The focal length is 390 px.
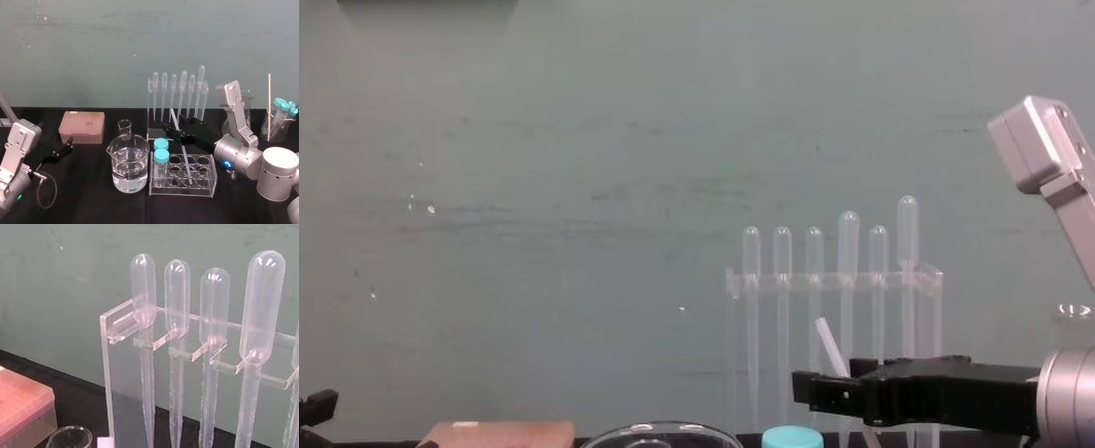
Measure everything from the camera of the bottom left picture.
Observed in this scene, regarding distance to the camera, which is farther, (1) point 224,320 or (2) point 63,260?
(2) point 63,260

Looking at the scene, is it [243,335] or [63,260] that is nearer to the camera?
[243,335]

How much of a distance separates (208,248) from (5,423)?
0.425 meters

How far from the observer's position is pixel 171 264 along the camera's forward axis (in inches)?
8.14

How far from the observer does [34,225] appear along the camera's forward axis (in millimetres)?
829

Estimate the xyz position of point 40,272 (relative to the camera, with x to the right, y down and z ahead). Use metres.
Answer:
(-0.247, -0.144, 0.877)

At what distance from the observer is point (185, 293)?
21.1 centimetres

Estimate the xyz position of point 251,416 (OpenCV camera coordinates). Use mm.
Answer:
(52, 42, 210)

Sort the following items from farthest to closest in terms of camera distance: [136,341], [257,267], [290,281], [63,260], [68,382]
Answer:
[63,260], [290,281], [68,382], [136,341], [257,267]

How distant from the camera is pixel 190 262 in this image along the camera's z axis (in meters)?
0.669

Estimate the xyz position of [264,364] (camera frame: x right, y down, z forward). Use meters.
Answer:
(0.055, 0.014, 0.198)

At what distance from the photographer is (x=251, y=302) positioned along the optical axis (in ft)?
0.588

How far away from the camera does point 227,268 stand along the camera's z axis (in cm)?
63.8

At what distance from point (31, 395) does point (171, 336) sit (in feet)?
0.729

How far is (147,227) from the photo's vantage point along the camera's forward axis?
68.5 centimetres

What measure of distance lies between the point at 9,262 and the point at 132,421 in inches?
30.16

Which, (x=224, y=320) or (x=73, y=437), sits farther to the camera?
(x=73, y=437)

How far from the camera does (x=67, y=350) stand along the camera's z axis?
93.8 centimetres

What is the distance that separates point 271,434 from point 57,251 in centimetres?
54.5

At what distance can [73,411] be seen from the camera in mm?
454

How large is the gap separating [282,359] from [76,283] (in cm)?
67.9

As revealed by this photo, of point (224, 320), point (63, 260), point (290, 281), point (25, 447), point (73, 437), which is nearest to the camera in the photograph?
point (224, 320)
